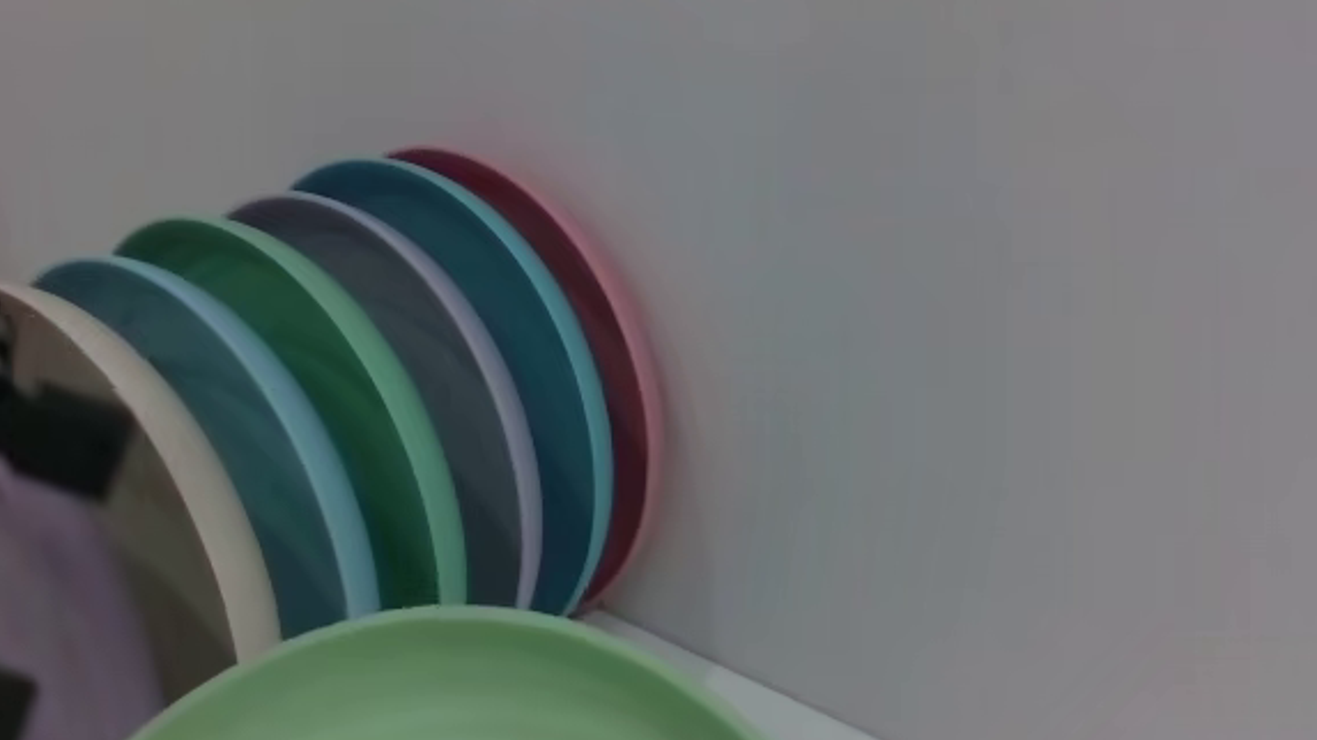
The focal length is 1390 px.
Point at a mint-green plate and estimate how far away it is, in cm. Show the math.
Position in the image: (288, 299)
Opposite edges: (195, 219), (466, 582)
Span in pixels = sqrt((466 - 195)**2 + (582 - 219)**2) = 453 px
Actual span ~ 13.9 cm
Distance = focal length * actual span / span in pixels = 1390 * 13.9 / 453 = 42.7 cm
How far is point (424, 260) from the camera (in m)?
0.438
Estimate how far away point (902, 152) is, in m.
0.406
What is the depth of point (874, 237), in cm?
42.3
